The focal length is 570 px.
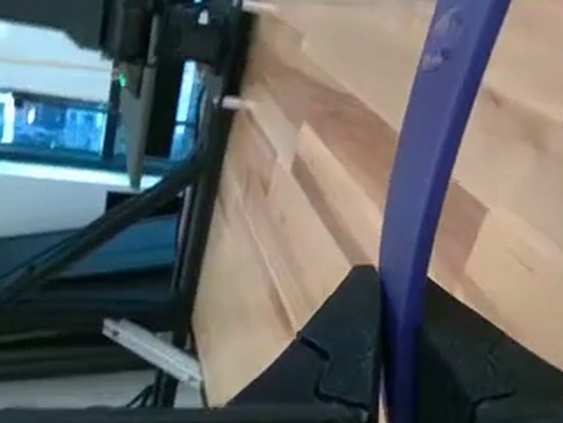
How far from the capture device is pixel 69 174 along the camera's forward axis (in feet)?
11.700

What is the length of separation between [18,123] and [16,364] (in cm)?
134.5

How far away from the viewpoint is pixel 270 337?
47.2 cm

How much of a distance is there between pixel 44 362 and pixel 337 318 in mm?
3100

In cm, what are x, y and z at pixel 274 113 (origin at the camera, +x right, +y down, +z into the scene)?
(-0.5, -8.9, 51.5)

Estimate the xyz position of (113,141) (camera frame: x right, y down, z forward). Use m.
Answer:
(-1.000, -0.426, 3.509)

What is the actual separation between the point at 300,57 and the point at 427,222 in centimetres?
40.4

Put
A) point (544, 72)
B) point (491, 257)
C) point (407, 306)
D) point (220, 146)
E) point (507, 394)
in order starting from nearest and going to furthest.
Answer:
point (507, 394), point (407, 306), point (544, 72), point (491, 257), point (220, 146)

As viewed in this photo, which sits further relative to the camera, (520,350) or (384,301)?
(384,301)

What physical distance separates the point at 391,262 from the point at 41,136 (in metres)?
3.645

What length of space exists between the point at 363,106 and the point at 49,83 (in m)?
3.149

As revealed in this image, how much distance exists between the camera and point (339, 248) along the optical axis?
1.182ft

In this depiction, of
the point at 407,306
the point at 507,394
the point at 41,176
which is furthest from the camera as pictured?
the point at 41,176

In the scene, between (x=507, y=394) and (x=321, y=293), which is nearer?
(x=507, y=394)

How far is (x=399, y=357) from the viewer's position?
3.16 inches

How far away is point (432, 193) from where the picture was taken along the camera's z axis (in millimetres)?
77

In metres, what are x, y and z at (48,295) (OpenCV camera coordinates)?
(-0.281, 0.102, 0.724)

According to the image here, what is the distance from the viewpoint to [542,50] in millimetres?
202

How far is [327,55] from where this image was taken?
1.336 ft

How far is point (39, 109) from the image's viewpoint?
3313 mm

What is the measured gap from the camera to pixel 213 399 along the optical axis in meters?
0.631

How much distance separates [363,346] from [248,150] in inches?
20.73

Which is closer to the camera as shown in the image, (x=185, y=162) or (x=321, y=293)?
(x=321, y=293)
